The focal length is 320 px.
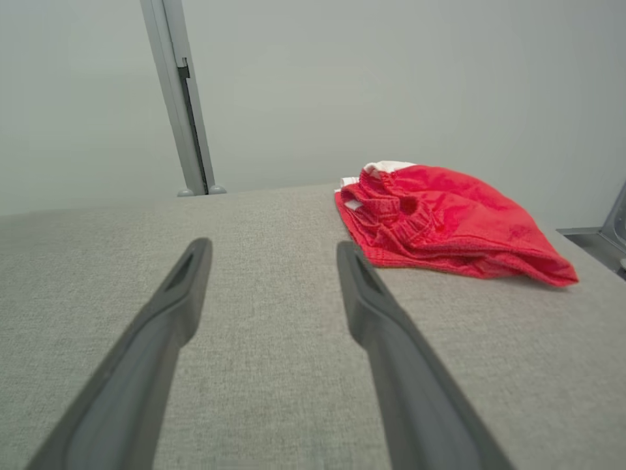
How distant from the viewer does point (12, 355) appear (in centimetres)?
18.5

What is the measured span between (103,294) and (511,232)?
0.32 meters

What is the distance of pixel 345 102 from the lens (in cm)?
61.7

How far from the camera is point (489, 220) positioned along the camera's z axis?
0.27 meters

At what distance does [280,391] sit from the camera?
17.7cm

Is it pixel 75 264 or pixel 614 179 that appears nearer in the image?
pixel 75 264

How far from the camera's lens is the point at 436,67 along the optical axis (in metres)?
0.60

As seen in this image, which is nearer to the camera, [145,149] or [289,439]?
[289,439]

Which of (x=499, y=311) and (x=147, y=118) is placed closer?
(x=499, y=311)

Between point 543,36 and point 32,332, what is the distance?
2.768 ft

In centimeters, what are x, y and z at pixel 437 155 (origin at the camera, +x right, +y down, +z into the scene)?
(26.1, -17.1, 70.1)

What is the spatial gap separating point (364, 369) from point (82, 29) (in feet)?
2.19

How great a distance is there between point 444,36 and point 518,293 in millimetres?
521

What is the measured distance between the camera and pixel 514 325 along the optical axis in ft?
0.73

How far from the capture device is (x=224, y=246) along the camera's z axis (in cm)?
28.7

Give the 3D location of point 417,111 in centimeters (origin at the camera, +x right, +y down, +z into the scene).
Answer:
(20.3, -24.5, 64.5)

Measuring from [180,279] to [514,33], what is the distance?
0.74 m

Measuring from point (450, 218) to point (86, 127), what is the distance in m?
0.66

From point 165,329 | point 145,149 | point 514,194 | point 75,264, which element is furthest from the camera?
point 514,194

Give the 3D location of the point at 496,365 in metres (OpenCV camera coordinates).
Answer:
(0.107, 0.077, 0.197)

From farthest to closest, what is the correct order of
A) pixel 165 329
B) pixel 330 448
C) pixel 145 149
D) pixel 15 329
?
pixel 145 149, pixel 15 329, pixel 330 448, pixel 165 329

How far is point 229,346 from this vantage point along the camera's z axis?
19.8 cm

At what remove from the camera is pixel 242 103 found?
1.942 feet
